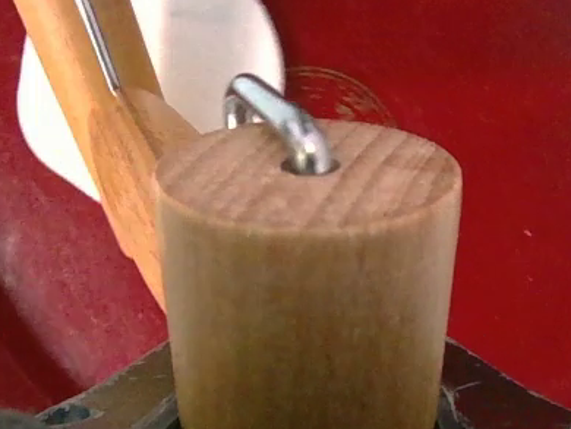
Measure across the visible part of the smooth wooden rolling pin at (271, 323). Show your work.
Physical span ~ 3.3 cm
Edge pixels: (169, 323), (445, 323)
Span in pixels = 445 - 169 = 276 px
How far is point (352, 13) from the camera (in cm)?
21.5
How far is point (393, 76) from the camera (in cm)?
21.8
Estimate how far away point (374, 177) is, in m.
0.07
